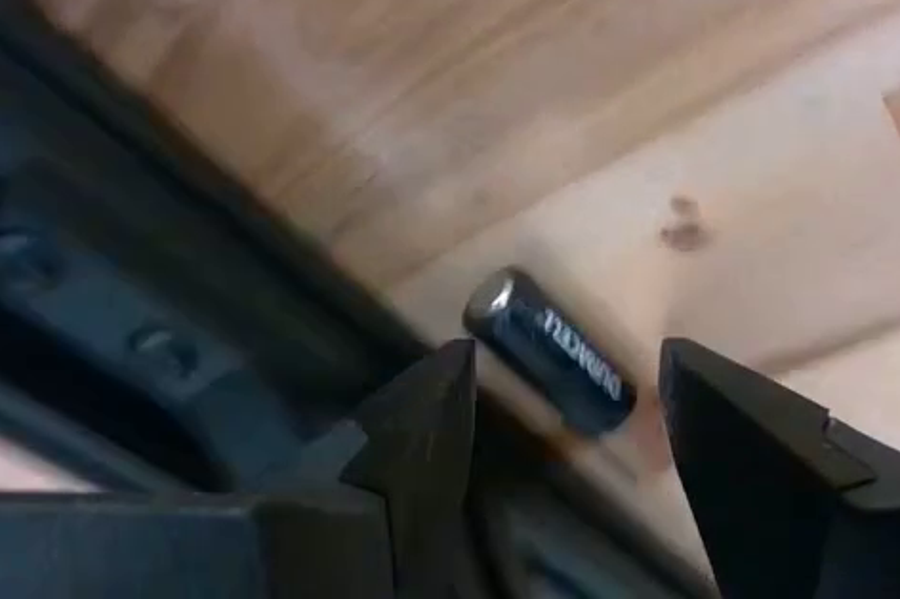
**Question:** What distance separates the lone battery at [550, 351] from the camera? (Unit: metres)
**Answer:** approximately 0.111 metres

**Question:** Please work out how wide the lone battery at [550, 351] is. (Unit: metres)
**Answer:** approximately 0.014 metres

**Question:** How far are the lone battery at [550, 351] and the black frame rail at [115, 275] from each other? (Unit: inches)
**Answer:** approximately 2.8 inches

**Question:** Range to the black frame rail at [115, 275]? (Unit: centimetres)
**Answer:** approximately 9.4 centimetres

